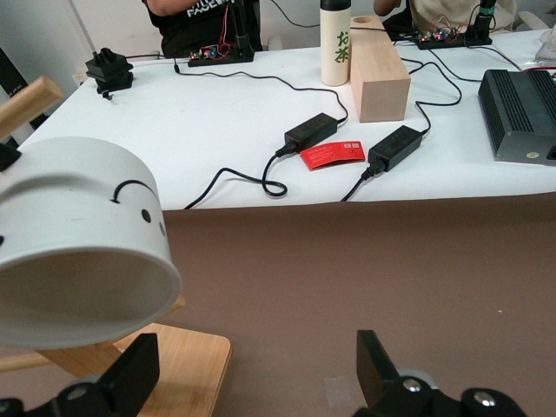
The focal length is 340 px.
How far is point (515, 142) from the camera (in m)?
0.562
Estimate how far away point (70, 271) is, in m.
0.202
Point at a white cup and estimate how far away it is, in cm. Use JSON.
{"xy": [89, 274], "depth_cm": 20.5}
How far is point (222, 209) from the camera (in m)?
0.555
